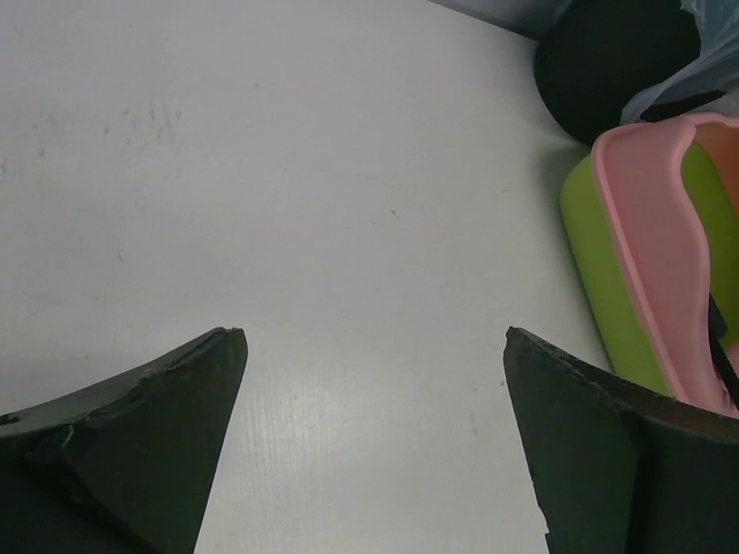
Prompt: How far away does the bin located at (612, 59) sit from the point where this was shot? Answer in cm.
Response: 51.9cm.

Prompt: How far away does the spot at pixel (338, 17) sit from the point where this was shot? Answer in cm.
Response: 48.6cm.

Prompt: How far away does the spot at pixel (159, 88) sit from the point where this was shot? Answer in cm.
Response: 37.9cm.

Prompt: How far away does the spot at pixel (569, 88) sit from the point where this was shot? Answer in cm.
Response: 57.5cm.

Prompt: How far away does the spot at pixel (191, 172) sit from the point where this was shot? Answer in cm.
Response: 37.3cm.

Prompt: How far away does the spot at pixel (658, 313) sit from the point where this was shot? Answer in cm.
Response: 46.6cm.

